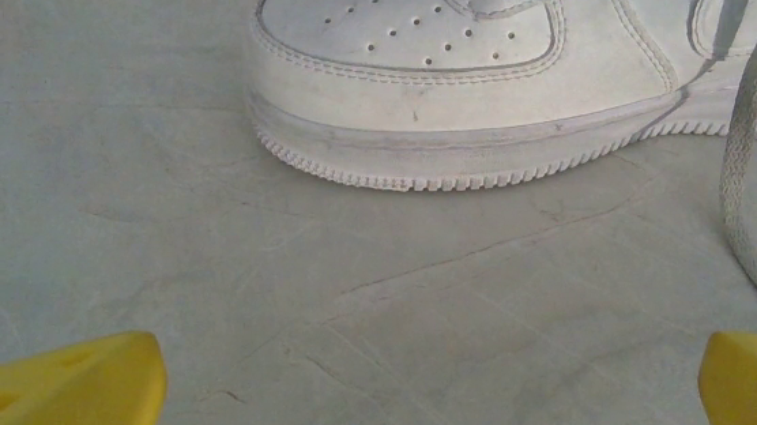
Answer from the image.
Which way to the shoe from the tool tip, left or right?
right
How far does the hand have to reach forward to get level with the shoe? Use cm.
roughly 8.4 cm
